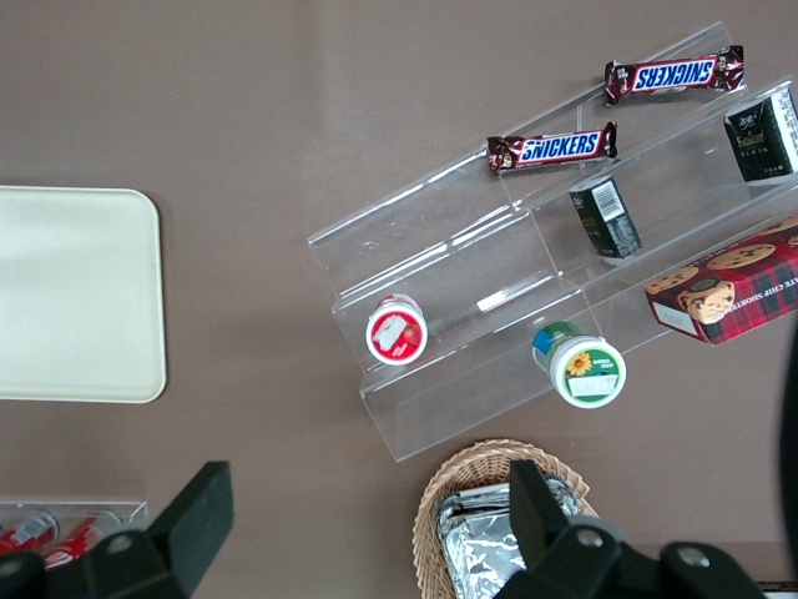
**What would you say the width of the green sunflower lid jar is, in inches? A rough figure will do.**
2

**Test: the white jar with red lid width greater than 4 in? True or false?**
False

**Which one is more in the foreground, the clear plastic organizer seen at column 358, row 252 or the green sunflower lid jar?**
green sunflower lid jar

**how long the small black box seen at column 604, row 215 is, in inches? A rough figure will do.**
3

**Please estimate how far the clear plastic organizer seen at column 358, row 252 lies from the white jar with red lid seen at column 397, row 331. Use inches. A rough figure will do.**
7

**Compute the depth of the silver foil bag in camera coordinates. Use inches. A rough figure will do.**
21

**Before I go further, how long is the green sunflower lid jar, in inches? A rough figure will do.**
3

